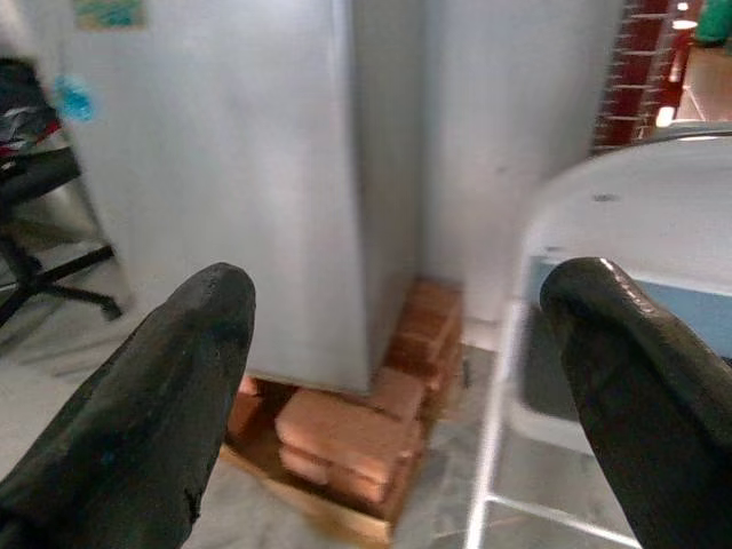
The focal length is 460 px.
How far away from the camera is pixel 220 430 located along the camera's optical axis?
0.081m

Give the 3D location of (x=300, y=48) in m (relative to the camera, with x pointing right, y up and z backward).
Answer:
(-0.067, 0.230, -0.480)

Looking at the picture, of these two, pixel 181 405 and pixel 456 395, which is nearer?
pixel 181 405

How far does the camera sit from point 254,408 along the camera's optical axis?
954mm

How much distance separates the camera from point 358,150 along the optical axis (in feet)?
1.819

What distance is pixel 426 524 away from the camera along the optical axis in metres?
0.804

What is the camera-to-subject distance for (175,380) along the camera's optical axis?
6.4 centimetres

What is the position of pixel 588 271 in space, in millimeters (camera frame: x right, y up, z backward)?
(44, -1, -89)

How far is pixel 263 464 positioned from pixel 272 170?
1.969 ft

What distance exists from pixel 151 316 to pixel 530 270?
1.471ft

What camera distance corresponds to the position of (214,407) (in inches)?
3.06

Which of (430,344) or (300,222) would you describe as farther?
(430,344)

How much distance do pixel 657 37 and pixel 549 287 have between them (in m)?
0.820

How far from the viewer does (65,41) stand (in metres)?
0.604

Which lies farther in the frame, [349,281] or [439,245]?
[439,245]

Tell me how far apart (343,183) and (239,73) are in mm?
170

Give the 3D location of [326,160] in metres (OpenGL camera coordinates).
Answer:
(-0.044, 0.127, -0.545)

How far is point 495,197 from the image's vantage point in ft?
3.029

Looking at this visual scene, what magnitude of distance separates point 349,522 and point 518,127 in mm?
765

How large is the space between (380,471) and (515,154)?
61.6 cm

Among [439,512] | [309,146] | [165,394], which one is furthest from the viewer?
[439,512]

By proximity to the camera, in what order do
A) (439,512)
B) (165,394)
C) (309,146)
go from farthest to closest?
(439,512)
(309,146)
(165,394)

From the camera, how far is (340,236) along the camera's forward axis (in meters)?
0.603
